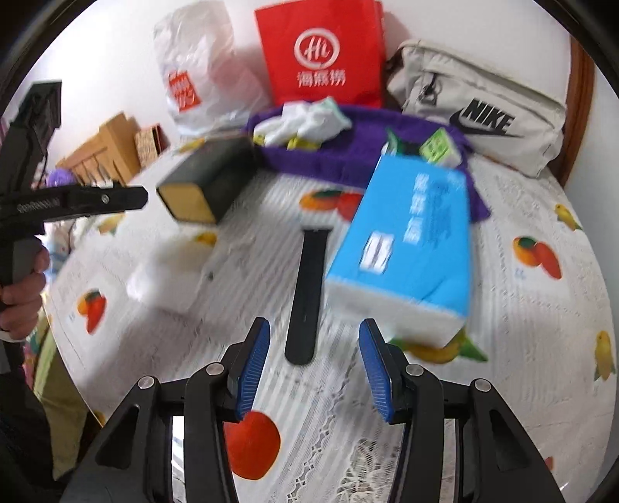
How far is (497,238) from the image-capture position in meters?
0.203

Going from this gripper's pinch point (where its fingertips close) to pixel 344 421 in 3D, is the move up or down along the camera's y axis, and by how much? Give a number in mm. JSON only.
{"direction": "down", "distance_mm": 66}

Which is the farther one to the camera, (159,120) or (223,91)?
(159,120)

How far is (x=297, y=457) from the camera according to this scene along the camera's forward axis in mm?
116

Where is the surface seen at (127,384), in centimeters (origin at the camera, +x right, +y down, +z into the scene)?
(-17.2, 11.1, 14.7)

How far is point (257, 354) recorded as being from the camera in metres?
0.093

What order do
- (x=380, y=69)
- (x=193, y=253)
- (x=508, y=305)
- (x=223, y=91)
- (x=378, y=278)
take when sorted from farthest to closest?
(x=223, y=91) → (x=380, y=69) → (x=193, y=253) → (x=508, y=305) → (x=378, y=278)

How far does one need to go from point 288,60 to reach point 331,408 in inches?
20.96

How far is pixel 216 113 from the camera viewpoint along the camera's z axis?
39.6 cm

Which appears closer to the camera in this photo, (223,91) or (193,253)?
(193,253)

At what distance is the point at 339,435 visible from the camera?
0.124m

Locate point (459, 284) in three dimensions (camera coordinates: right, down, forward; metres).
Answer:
(0.084, 0.012, 0.120)

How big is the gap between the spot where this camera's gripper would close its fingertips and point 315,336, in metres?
0.042

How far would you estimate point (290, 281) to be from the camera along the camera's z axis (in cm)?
20.1

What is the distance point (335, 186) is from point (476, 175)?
0.214m

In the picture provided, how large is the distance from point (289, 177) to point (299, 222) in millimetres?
88

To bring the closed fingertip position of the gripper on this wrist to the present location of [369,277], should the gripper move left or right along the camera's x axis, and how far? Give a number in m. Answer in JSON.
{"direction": "right", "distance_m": 0.029}

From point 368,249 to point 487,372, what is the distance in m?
0.133

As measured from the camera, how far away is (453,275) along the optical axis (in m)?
0.123

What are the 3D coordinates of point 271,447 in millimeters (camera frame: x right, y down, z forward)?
(-28, 122, 121)

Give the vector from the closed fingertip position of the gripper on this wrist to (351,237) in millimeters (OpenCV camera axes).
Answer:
(22, -53, 20)

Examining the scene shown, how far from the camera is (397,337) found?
15.7 centimetres

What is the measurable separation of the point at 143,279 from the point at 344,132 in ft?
1.211

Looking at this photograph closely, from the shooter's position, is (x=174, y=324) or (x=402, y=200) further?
(x=174, y=324)

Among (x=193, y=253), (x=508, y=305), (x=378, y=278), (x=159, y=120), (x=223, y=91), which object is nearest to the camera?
(x=378, y=278)

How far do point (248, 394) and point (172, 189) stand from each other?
23.6cm

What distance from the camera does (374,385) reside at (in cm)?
8.5
